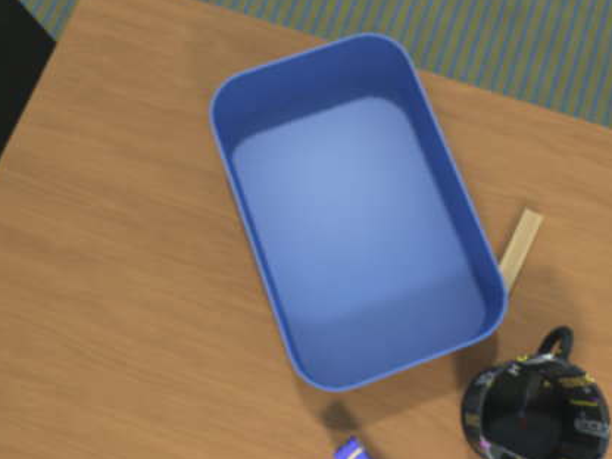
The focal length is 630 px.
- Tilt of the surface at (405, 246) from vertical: 90 deg
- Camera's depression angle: 75 deg
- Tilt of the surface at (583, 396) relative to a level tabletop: 88 deg
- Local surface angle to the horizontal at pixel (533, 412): 0 deg
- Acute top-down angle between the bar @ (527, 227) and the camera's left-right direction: 62 deg
